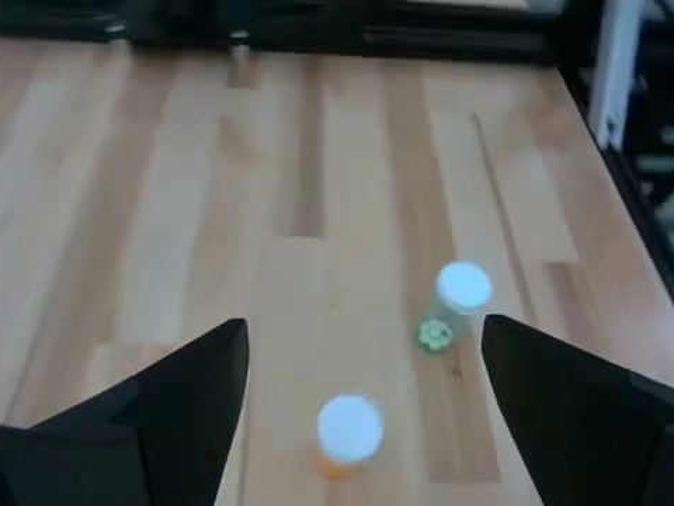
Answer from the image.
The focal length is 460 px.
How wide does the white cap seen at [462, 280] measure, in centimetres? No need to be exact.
Around 3 centimetres

